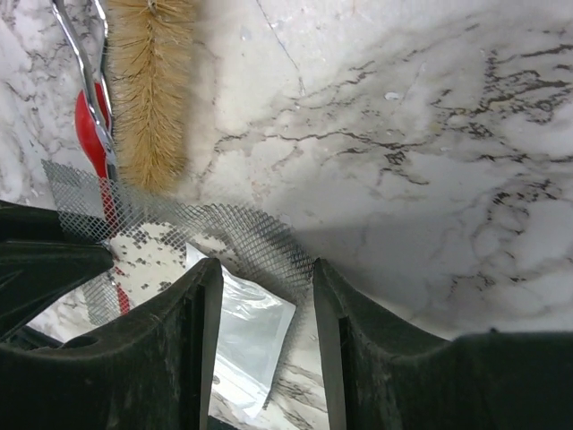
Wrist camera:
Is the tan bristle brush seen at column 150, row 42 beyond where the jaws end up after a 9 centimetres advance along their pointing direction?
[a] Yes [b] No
[b]
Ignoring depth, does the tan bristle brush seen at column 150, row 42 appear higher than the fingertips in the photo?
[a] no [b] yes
[b]
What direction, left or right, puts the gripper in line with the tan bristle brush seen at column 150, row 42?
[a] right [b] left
[b]
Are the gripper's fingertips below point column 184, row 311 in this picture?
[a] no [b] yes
[a]
